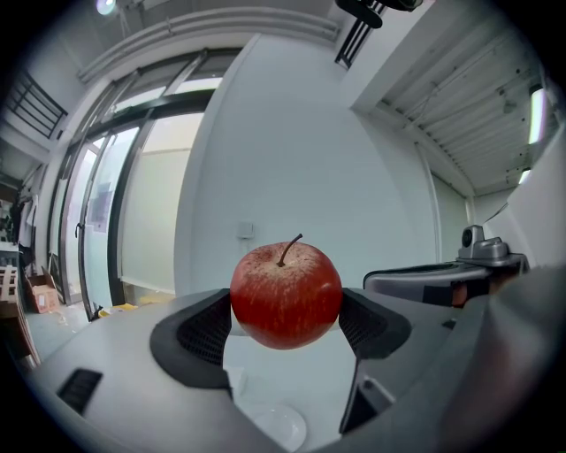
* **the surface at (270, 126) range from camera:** 75.5 centimeters
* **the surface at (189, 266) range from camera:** 57.0 centimeters
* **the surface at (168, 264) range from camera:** 83.0 centimeters
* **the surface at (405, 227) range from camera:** 88.4 centimeters
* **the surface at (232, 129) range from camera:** 70.5 centimeters
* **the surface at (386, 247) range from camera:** 81.0 centimeters
